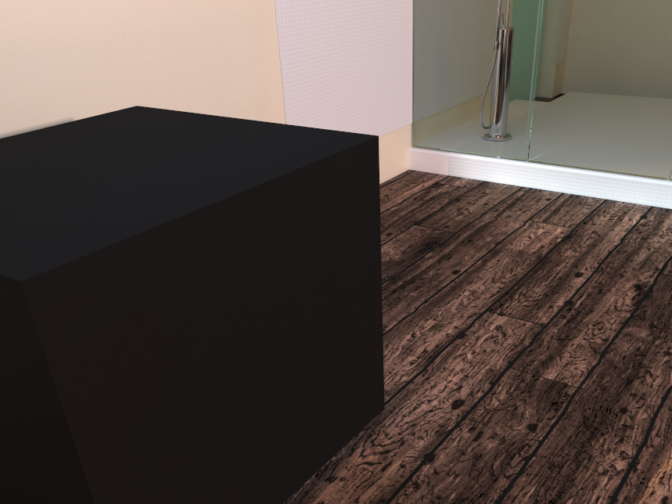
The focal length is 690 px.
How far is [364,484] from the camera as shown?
164 centimetres

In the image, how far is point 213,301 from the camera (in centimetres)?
122

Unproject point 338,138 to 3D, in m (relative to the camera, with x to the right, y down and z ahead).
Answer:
(0.01, -0.25, 1.53)

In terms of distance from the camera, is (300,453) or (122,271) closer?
(122,271)

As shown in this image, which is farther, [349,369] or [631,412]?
[631,412]

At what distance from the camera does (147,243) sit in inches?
42.0

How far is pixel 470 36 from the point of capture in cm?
351

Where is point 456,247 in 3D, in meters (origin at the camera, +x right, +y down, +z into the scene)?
(0.51, -0.02, 2.92)

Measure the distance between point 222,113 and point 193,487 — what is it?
5.59 feet

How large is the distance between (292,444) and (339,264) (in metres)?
0.43

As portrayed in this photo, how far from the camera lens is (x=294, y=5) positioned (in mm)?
2901

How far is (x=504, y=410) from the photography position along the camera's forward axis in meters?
1.88

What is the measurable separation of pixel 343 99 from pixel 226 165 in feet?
6.65

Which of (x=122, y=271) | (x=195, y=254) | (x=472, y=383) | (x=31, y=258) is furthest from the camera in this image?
(x=472, y=383)

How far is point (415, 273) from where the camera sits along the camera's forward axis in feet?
8.86

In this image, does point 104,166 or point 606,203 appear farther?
point 606,203

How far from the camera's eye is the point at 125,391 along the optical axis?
3.63 ft

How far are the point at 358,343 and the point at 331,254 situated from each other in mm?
303

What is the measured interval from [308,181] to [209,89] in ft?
4.57

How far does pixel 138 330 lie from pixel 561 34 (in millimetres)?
2783

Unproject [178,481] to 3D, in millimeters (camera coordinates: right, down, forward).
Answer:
(-293, 427, 1272)

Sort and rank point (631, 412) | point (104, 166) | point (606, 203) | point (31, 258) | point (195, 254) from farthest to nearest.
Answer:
point (606, 203), point (631, 412), point (104, 166), point (195, 254), point (31, 258)

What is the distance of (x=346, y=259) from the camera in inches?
61.0
